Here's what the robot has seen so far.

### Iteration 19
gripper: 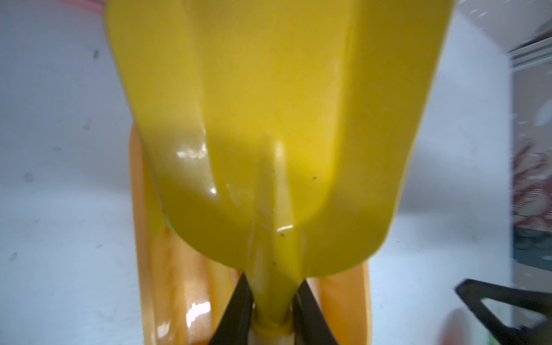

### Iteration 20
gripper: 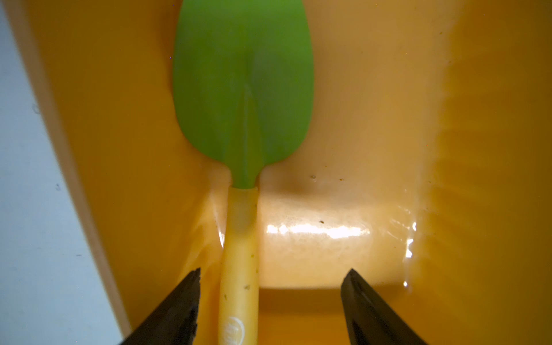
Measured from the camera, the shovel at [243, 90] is 93 mm away.
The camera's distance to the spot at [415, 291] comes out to 128 mm.
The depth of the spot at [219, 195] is 121 mm.
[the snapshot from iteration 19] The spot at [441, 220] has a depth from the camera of 330 mm.
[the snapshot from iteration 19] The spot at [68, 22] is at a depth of 133 mm.
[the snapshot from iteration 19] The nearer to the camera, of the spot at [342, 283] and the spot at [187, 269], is the spot at [187, 269].
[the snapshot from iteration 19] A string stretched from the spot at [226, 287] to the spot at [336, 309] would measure 109 mm.
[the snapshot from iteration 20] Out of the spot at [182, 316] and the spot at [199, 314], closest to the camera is the spot at [182, 316].
